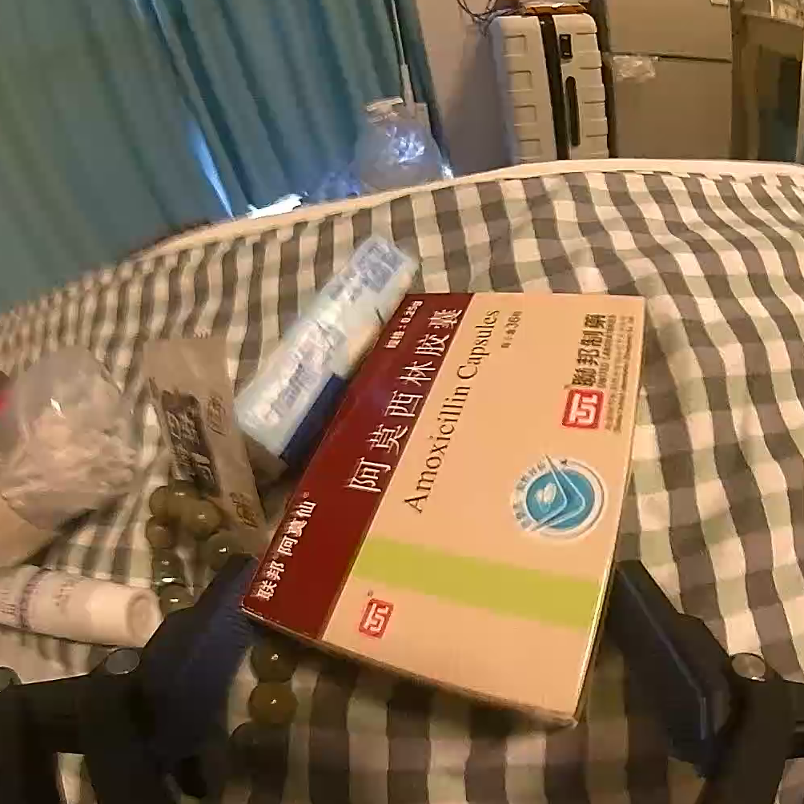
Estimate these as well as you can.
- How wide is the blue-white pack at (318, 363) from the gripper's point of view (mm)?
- about 19 mm
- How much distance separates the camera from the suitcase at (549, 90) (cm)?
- about 109.1 cm
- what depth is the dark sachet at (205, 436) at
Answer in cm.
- about 11.5 cm
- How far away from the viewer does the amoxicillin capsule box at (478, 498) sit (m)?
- about 0.095 m
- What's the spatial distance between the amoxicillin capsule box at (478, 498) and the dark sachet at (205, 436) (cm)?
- about 7.0 cm
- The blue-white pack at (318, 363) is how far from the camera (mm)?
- about 118 mm
